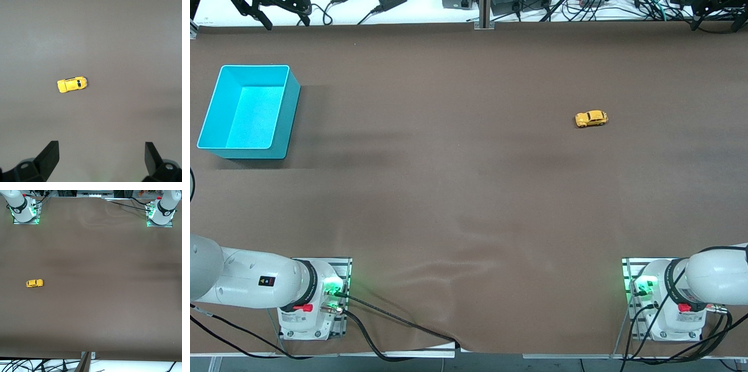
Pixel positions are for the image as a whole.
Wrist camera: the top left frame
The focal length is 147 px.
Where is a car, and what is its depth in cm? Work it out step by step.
Pixel: (72, 85)
Edges: (58, 87), (87, 81)
Size in the image = √((87 − 58)² + (87 − 81)²) = 30 px
True size ≈ 10.6 cm
Depth = focal length × true size ÷ size in the image = 147 × 10.6 ÷ 30 = 51.9 cm
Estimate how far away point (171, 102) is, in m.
0.559
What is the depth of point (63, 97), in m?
0.566
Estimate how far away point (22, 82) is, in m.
0.554
